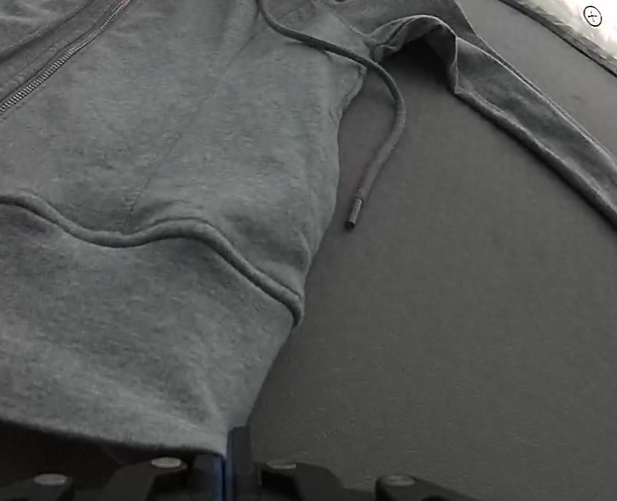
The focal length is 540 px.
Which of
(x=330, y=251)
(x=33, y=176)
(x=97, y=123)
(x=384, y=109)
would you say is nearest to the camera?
(x=33, y=176)

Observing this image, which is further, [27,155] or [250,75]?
[250,75]

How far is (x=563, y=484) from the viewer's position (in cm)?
21.2

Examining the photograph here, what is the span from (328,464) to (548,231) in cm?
22.5

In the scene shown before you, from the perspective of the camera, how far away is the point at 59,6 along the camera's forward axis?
284mm

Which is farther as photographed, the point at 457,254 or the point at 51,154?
the point at 457,254

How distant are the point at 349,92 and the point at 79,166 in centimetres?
18.4

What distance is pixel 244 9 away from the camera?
0.338 metres

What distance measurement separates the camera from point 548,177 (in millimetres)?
368

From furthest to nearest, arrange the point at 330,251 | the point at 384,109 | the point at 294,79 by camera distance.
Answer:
the point at 384,109
the point at 294,79
the point at 330,251

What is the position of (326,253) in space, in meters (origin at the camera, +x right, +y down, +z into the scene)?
(0.008, 0.001, 0.247)

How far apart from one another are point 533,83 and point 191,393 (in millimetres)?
477

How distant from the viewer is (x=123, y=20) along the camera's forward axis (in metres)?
0.297

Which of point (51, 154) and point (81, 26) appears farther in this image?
point (81, 26)

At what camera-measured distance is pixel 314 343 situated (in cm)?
21.5

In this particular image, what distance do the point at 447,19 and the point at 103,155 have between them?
13.66 inches

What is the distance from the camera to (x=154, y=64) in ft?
0.898

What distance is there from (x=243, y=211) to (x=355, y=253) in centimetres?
8.9

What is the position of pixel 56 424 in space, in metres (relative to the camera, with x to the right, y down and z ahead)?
(-0.059, 0.041, 0.112)

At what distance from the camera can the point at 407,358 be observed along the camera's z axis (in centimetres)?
22.5

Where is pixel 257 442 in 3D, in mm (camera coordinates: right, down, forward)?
(-17, 68, 181)

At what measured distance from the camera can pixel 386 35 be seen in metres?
0.372
